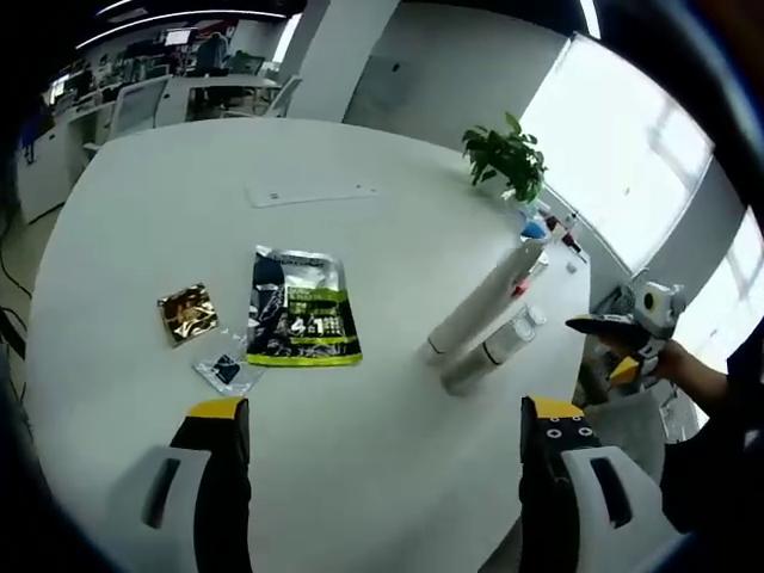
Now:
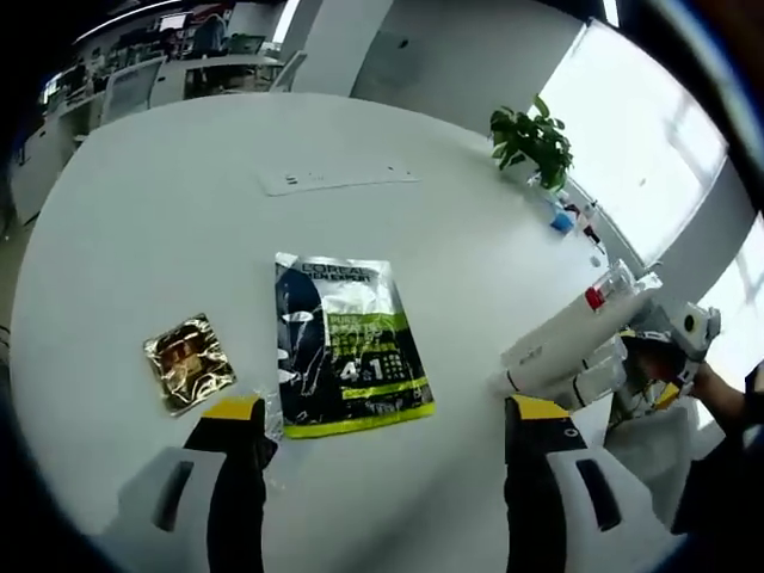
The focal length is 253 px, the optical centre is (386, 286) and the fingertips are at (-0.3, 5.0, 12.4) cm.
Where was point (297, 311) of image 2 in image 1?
[267, 283]
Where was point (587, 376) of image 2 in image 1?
[496, 338]
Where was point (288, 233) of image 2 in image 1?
[268, 235]
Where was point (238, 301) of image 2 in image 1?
[226, 276]
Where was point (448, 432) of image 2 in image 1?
[374, 380]
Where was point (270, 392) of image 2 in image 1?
[241, 334]
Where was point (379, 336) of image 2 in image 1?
[323, 303]
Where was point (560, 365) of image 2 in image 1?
[478, 335]
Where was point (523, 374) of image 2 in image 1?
[444, 340]
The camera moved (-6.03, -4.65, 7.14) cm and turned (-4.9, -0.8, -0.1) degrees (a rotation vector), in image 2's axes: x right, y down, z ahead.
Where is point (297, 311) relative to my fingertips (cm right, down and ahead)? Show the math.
Same point in image 1: (267, 283)
Lens distortion: small
Corrected for the turn = (267, 283) rotated by (4.9, 0.8, 0.1) degrees = (271, 261)
Parallax in y = 261 − 311 = -50 px
Pixels from centre = 261 − 286 = -25 px
Depth = (focal length × move down − pixels from centre × move ahead) ÷ parallax = (253 × (-4.65) − (-25) × 7.14) ÷ (-50) = (-1176.45 − (-178.5)) ÷ (-50) = -997.95 ÷ (-50) = 20.0 cm
Right of the camera ≈ -7.4 cm
Down from the camera ≈ 2.1 cm
Offset = (right, down, depth) − fingertips = (-7.4, 2.1, 20.0) − (-0.3, 5.0, 12.4) = (-7.1, -2.9, 7.6) cm
Between the fingers? no
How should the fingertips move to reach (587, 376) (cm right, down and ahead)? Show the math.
Same point in image 1: (496, 338)
Lens distortion: too large to triangulate
Depth ≈ 14.7 cm
Right of the camera ≈ 16.3 cm
Down from the camera ≈ 7.3 cm
Offset = (right, down, depth) − fingertips = (16.3, 7.3, 14.7) − (-0.3, 5.0, 12.4) = (16.6, 2.3, 2.3) cm
Between the fingers? no
